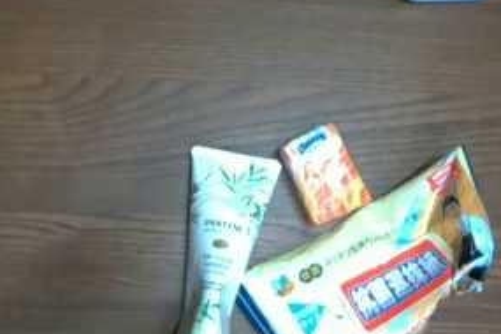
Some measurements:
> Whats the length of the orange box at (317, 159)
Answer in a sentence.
I make the orange box at (317, 159) about 7.4 cm.
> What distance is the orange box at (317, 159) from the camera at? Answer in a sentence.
The depth is 48.3 cm.
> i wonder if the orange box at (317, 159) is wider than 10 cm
No.
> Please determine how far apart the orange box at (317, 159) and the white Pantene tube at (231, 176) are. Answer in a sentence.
The distance is about 7.4 cm.
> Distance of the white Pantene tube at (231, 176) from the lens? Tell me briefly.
Estimated at 48.1 cm.
